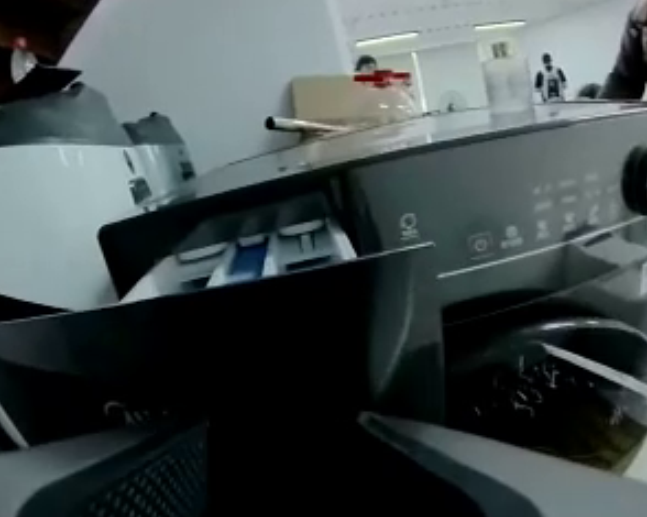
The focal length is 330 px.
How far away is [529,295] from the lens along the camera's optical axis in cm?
23.6

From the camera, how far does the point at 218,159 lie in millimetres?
1553

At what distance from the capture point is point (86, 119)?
0.442 m

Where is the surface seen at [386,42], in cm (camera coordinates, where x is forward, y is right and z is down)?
(490.1, 110.5, -351.3)

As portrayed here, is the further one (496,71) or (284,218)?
(496,71)

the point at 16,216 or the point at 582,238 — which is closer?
the point at 582,238

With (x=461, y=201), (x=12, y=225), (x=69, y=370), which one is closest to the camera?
(x=69, y=370)

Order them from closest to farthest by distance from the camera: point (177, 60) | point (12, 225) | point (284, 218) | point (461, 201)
point (284, 218) < point (461, 201) < point (12, 225) < point (177, 60)

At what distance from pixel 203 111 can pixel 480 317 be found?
5.209 ft

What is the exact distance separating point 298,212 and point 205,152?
5.008 feet

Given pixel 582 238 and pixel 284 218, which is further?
pixel 582 238

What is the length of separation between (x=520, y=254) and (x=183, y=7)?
1735 mm

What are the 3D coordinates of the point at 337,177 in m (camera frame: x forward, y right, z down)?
(0.213, 0.010, -0.053)

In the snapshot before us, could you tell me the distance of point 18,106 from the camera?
13.44 inches

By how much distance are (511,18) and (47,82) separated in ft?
19.485

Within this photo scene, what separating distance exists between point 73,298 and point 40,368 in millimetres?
392

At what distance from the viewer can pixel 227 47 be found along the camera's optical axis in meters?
1.364

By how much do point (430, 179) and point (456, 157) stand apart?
2.4cm

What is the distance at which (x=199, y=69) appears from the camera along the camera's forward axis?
1374 millimetres

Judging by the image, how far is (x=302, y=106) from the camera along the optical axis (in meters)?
1.442

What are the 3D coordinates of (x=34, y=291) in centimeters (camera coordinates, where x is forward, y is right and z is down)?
(35.8, -40.0, 4.7)

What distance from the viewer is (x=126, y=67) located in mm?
1289

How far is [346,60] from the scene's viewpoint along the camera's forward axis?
155.9 centimetres
